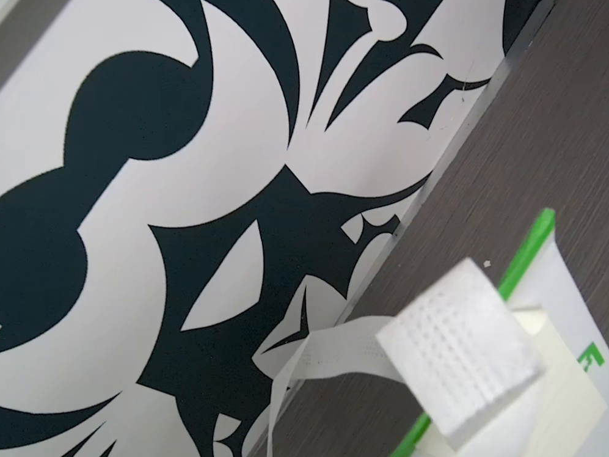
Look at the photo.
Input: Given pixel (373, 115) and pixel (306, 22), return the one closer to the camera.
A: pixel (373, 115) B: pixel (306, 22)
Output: B
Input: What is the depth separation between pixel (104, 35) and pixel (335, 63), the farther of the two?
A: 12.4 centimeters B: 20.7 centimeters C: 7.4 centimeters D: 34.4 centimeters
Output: A
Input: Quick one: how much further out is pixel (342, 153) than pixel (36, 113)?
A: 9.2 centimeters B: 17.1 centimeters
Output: B
